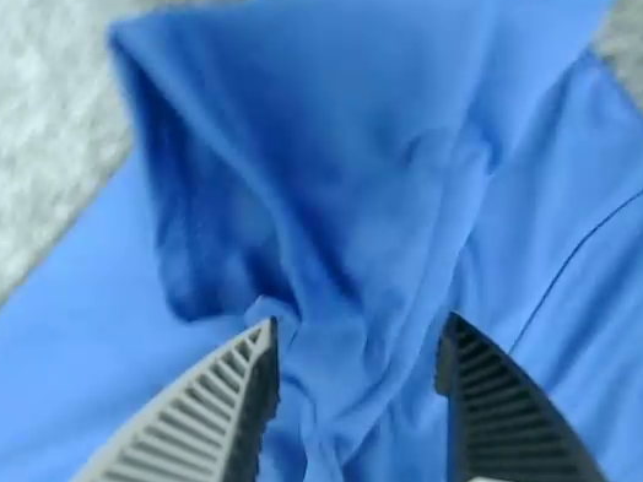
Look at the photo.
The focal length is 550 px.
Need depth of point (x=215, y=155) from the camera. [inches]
6.9 in
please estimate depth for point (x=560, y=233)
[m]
0.178 m
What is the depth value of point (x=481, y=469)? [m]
0.081 m
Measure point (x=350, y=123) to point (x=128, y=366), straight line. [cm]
11.0 cm
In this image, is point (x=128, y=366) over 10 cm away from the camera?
Yep
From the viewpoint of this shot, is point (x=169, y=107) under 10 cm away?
Nope
